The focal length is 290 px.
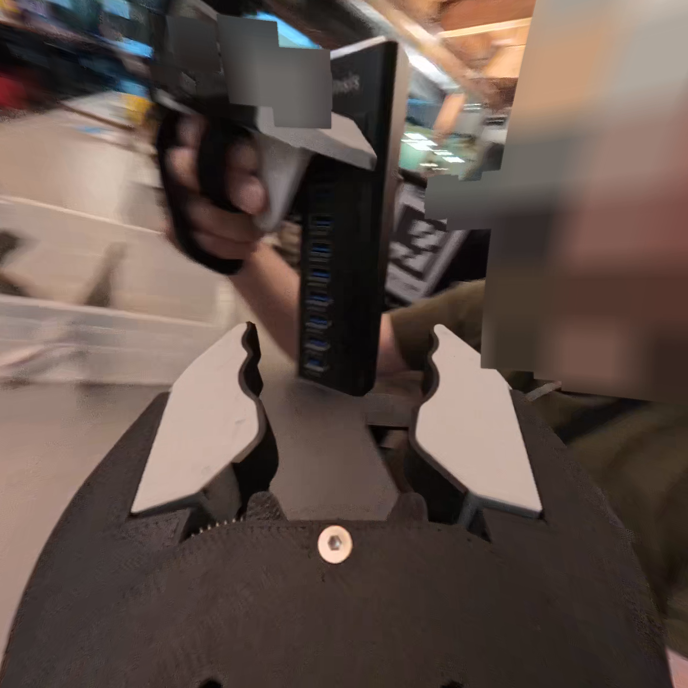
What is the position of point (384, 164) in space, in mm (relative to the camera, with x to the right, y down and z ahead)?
(18, -81, 130)

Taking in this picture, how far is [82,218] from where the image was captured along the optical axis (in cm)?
37.2

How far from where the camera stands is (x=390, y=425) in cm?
55.5

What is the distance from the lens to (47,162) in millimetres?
760

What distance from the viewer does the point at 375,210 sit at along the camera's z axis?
137 mm

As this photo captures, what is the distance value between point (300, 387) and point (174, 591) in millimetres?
386

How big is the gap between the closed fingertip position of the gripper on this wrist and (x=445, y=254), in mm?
675

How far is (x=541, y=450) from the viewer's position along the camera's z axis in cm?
7.0

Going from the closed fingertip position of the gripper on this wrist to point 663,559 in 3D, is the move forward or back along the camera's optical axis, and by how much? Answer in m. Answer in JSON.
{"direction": "forward", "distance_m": 0.080}

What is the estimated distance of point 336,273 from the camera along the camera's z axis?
0.511 feet

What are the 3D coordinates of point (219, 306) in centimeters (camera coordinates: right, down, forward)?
(-21.3, -6.5, 49.4)

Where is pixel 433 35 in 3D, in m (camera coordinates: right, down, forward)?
(1.483, -5.121, 4.788)

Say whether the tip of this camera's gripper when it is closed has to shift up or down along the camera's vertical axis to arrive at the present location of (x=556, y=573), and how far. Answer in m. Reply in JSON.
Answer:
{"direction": "down", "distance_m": 0.049}

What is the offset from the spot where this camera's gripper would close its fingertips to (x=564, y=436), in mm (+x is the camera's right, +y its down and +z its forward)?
(218, 100, 140)

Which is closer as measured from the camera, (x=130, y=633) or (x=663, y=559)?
(x=130, y=633)

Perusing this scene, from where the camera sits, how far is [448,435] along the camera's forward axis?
0.074m

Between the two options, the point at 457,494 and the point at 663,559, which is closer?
the point at 457,494

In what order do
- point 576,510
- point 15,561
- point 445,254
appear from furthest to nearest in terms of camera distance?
point 445,254 > point 15,561 > point 576,510

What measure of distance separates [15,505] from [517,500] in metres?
0.327

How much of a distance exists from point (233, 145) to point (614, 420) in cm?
36.0

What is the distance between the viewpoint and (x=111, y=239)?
1.295ft

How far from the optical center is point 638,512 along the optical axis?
0.778 ft

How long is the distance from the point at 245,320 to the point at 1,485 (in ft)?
1.103

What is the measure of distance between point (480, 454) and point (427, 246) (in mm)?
753

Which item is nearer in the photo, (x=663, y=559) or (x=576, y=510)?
(x=576, y=510)

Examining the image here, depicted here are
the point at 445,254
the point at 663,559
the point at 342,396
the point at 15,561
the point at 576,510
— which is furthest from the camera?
the point at 445,254
